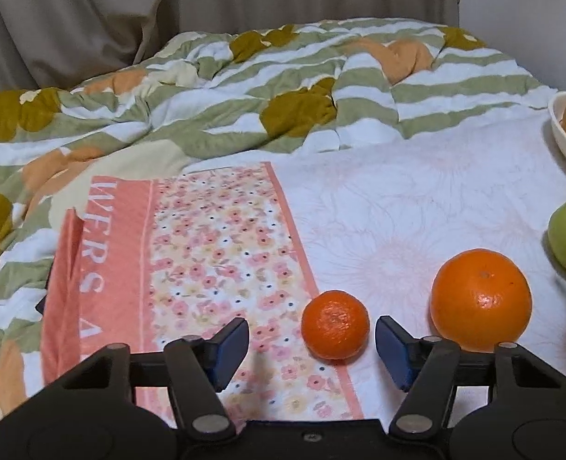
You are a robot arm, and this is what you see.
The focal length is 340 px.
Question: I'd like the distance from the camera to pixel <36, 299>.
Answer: 46.8cm from the camera.

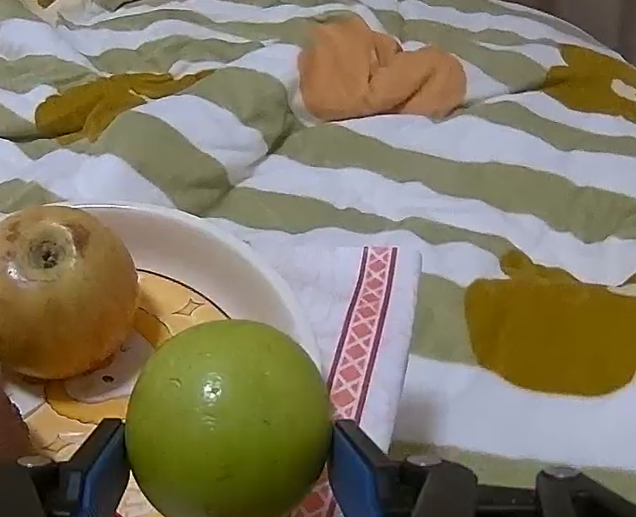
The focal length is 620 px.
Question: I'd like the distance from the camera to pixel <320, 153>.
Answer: 71.3cm from the camera.

